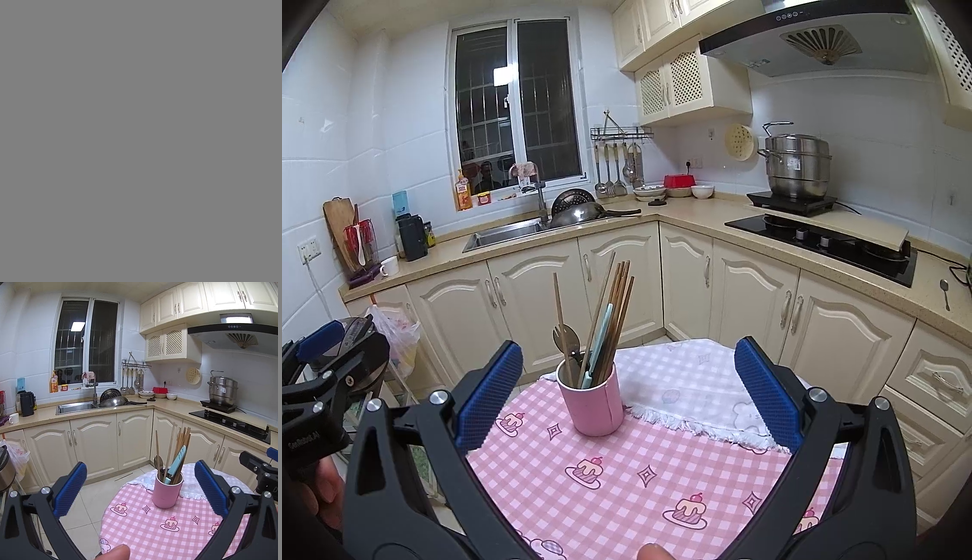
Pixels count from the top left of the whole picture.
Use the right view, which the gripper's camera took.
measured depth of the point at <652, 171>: 1864 millimetres
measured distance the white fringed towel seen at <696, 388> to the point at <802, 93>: 1350 millimetres
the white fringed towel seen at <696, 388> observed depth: 401 millimetres
